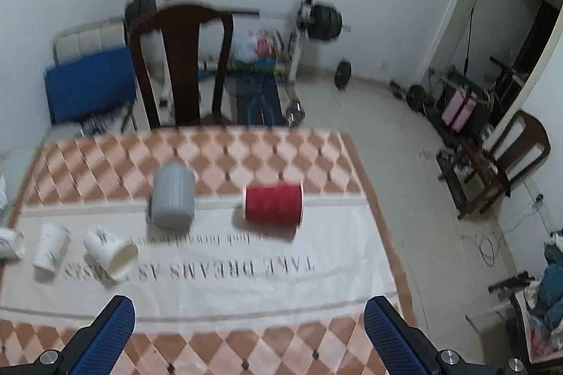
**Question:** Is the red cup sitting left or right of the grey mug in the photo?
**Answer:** right

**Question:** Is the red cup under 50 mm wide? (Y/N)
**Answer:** N

